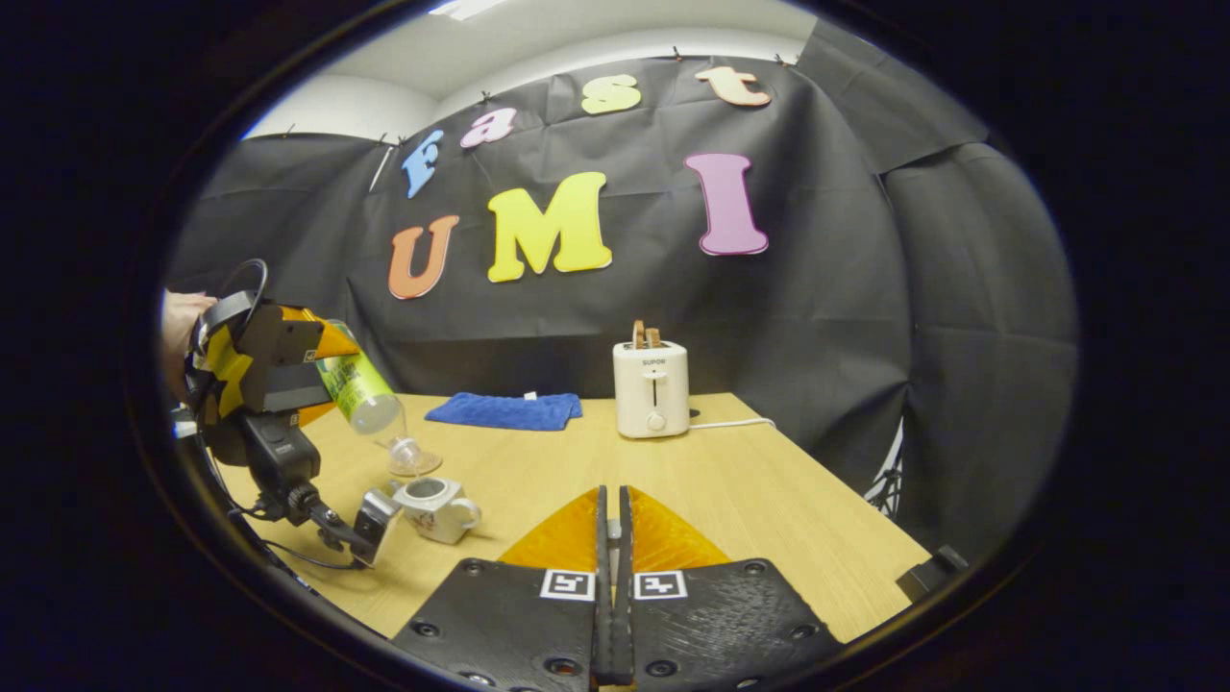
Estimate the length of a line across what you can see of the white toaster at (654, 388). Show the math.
Real size ≈ 12.4 cm
Edge pixels: (615, 391), (688, 386)
Apparent size = √((688 - 615)² + (391 - 386)²) = 73 px
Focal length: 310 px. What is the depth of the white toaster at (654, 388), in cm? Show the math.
Distance = focal length × real size / apparent size = 310 × 12.4 / 73 = 52.7 cm
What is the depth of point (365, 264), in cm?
85.1
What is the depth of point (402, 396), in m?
0.812
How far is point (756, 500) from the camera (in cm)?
27.4
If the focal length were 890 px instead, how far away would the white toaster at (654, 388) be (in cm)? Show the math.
Distance = focal length × real size / apparent size = 890 × 12.4 / 73 = 151.2 cm
